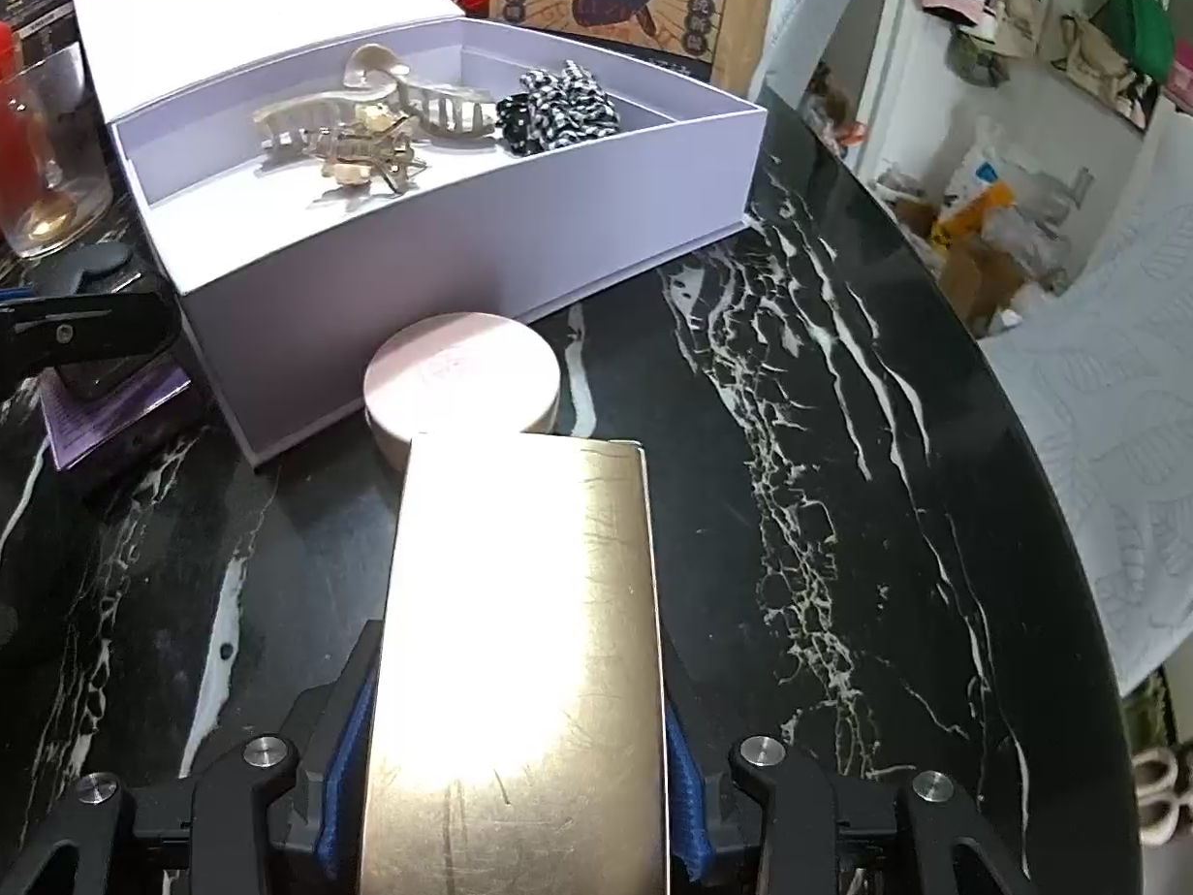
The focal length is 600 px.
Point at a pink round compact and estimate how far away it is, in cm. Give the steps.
Position in the image: (480, 373)
Edge pixels: (365, 407), (555, 356)
Size in pixels = √((555 − 365)² + (407 − 356)²) = 197 px
Physical size ≈ 5.0 cm
Depth = focal length × physical size ÷ size in pixels = 600 × 5.0 ÷ 197 = 15.2 cm
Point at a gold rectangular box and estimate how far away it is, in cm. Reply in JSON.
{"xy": [513, 850], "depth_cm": 7.3}
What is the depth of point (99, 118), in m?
0.231
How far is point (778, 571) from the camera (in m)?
0.139
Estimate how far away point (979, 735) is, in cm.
10.8
